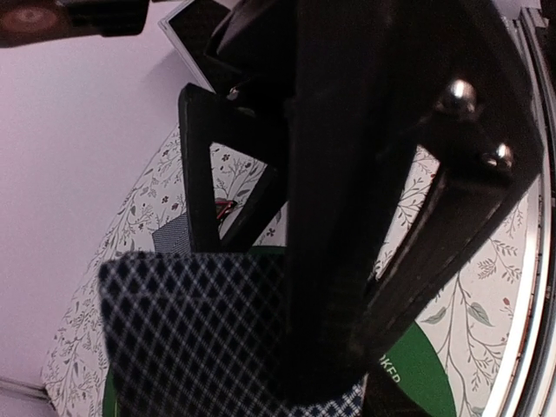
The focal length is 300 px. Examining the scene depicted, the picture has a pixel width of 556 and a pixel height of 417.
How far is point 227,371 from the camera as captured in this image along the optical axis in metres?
0.052

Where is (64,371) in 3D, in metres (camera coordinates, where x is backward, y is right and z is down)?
(-0.418, -0.418, 0.330)

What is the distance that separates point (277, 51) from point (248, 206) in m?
0.070

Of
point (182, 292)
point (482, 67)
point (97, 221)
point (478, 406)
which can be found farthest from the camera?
point (97, 221)

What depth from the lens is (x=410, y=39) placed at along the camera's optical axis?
0.029 meters

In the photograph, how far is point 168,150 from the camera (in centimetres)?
62.6

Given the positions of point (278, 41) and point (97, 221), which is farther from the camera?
point (97, 221)

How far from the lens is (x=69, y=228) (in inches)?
19.85

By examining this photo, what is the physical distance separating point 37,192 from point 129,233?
20.6 centimetres

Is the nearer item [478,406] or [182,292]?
[182,292]

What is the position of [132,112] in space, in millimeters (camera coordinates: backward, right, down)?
(-578, -314, -203)

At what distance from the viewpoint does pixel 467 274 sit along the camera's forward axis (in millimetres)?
256

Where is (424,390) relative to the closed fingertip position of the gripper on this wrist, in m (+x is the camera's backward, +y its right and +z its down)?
(-0.122, 0.139, 0.122)

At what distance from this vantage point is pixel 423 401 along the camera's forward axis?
210mm

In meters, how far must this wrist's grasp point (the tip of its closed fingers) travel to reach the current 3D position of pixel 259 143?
0.083

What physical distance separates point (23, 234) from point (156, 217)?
28.3 cm

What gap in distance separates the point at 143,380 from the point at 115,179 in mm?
634

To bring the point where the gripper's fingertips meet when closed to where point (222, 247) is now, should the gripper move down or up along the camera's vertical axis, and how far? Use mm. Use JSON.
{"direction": "up", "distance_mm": 34}

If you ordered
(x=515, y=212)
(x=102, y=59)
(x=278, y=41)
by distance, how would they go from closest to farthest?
(x=278, y=41), (x=515, y=212), (x=102, y=59)

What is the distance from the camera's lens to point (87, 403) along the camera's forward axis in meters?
0.359

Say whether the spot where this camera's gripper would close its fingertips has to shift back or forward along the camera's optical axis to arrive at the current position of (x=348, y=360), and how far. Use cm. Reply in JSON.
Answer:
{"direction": "back", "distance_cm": 3.9}

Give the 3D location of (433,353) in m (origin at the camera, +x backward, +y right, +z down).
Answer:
(-0.230, 0.150, 0.141)

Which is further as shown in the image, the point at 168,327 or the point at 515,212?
the point at 515,212

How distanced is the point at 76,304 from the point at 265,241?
0.448 metres

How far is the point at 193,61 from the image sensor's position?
48.8 cm

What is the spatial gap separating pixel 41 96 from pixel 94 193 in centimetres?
23.0

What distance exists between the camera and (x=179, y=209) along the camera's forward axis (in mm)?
499
